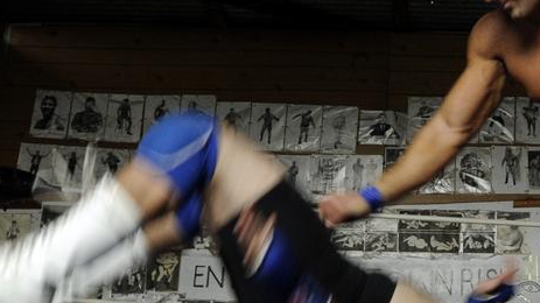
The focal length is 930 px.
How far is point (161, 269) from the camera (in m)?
5.30
